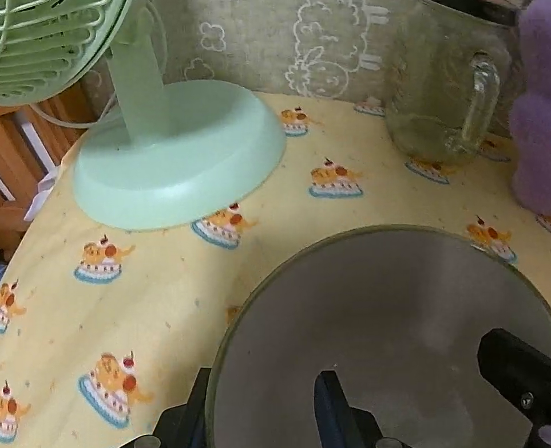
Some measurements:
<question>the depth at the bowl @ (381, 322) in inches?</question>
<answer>about 4.9 inches</answer>
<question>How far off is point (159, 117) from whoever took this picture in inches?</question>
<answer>about 9.2 inches</answer>
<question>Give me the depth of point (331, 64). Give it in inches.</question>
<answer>about 11.5 inches</answer>
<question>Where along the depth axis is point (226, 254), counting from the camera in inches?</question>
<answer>about 7.9 inches</answer>
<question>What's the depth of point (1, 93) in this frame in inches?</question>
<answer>about 4.8 inches</answer>
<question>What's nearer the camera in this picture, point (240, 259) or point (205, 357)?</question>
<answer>point (205, 357)</answer>
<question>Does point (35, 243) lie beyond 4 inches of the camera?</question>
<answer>yep</answer>
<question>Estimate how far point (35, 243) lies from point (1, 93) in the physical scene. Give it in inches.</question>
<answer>about 4.9 inches</answer>
